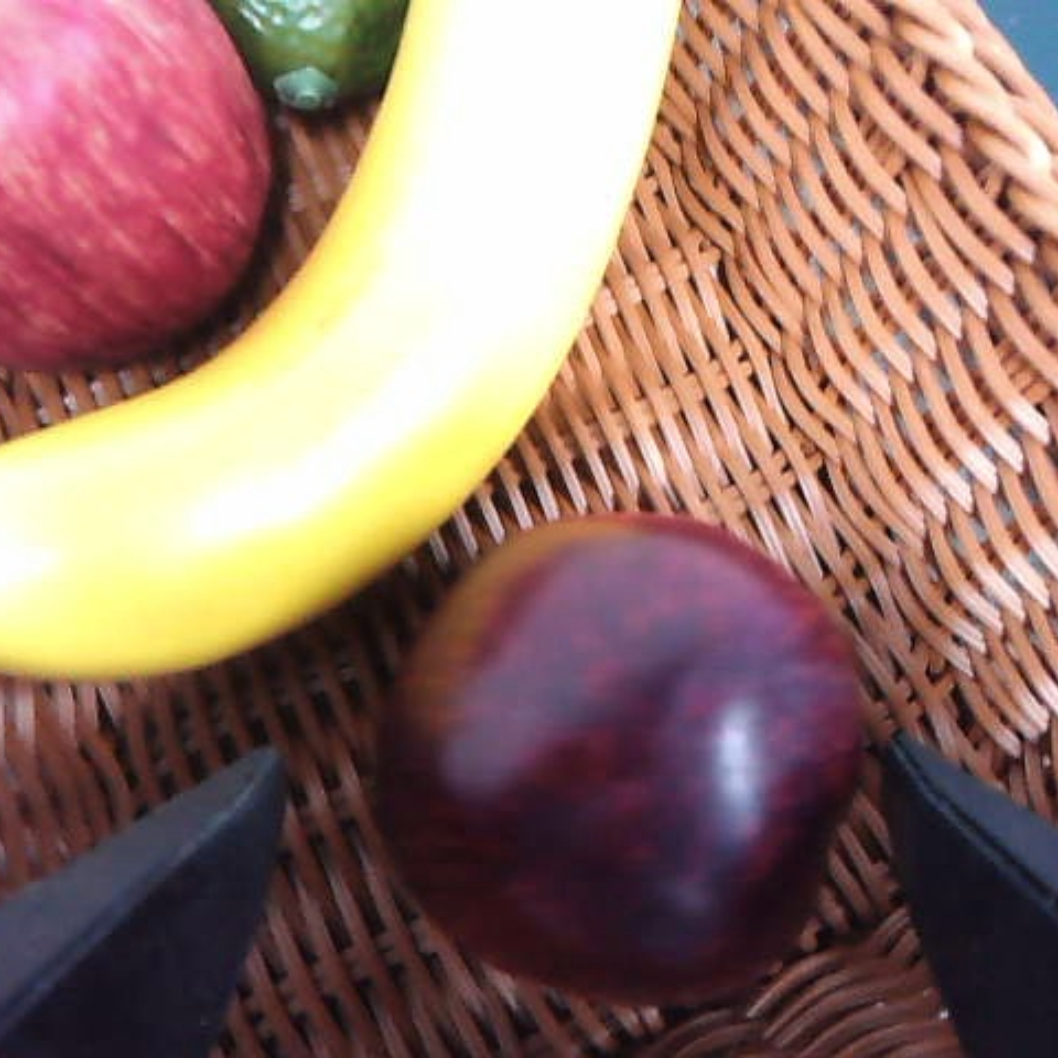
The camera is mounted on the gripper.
Before I pick it up, is the red apple-like fruit seen at column 618, row 770 wider than 2 centimetres?
(a) No (b) Yes
=> b
what depth is the basket at
(a) 8 centimetres (b) 16 centimetres
=> b
